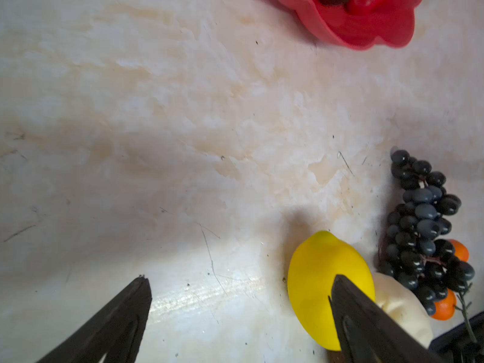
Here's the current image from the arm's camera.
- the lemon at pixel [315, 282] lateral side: right
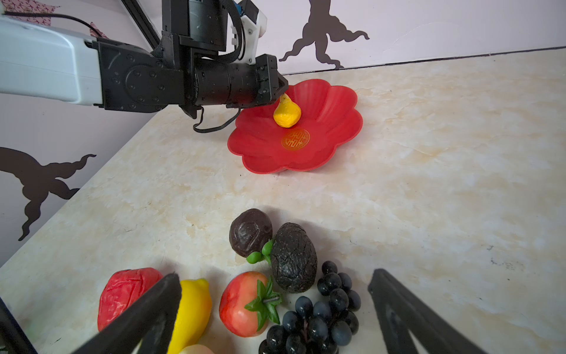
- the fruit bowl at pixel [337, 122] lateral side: right
